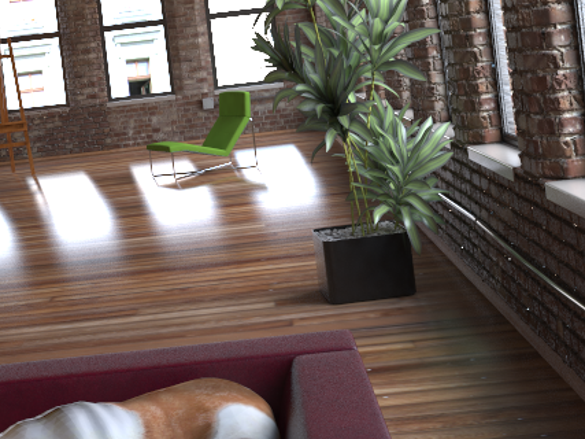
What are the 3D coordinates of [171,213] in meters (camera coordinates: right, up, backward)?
(-0.97, 0.05, -9.80)

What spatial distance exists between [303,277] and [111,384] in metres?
3.93

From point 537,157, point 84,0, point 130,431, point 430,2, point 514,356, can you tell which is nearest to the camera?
point 130,431

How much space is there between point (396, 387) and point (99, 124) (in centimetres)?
1247

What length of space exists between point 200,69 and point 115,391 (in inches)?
548

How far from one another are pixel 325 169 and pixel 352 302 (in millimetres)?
5817

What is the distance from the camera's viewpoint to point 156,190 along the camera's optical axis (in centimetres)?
1153

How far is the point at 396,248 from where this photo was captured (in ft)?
19.5

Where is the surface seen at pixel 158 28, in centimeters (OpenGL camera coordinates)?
(-184, 262, -1652)

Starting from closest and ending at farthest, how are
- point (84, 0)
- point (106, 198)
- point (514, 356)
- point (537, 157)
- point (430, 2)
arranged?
point (537, 157) → point (514, 356) → point (430, 2) → point (106, 198) → point (84, 0)

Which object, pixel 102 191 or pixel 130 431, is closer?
pixel 130 431

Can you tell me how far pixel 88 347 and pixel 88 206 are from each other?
17.5 ft

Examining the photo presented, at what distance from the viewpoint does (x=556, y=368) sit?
4.57 m

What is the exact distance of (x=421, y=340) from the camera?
5.17 m

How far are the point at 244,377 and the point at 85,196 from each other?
29.5 feet

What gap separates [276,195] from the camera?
10208 mm

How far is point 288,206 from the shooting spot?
948 centimetres

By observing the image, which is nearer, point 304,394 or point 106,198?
point 304,394

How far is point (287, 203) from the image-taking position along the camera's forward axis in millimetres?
9647

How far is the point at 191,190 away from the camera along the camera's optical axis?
11.2 metres

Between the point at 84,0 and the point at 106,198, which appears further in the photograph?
the point at 84,0

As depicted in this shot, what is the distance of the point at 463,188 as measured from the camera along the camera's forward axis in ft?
20.2

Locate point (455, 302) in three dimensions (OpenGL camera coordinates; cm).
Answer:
(74, -37, -578)
